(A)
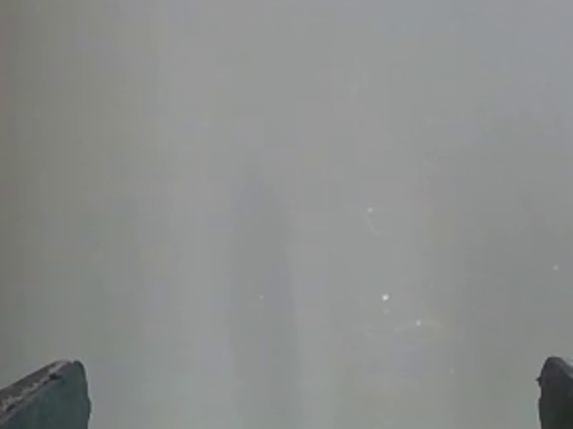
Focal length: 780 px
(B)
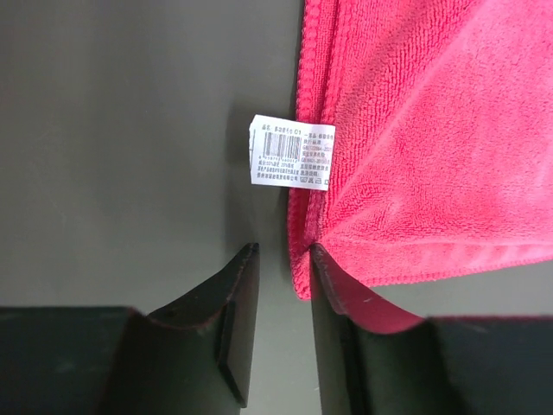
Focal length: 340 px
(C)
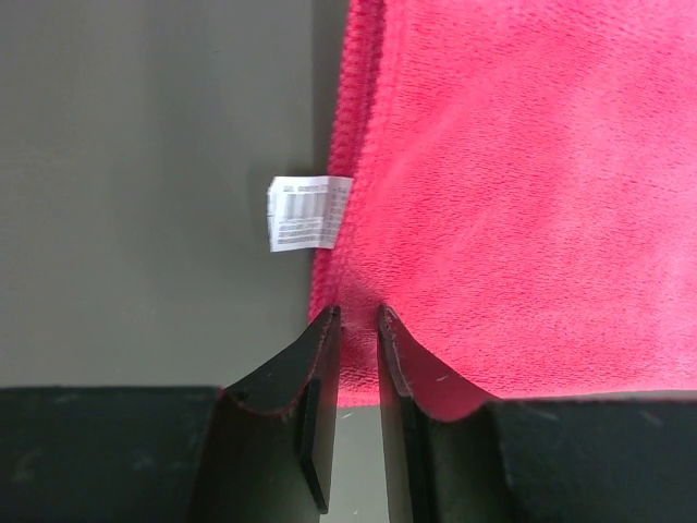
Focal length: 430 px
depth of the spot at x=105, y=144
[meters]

0.125 meters

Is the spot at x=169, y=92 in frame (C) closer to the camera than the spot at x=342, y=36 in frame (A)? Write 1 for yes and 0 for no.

1

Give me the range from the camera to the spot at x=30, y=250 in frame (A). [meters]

0.352 meters

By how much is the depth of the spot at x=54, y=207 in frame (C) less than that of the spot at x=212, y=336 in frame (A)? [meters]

0.235 meters

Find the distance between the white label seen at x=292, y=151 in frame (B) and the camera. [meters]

0.132 meters

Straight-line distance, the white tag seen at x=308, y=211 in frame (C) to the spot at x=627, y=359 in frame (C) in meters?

0.155 meters

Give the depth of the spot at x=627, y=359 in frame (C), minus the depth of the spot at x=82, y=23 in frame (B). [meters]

0.077 meters

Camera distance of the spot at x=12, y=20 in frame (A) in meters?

0.379 meters

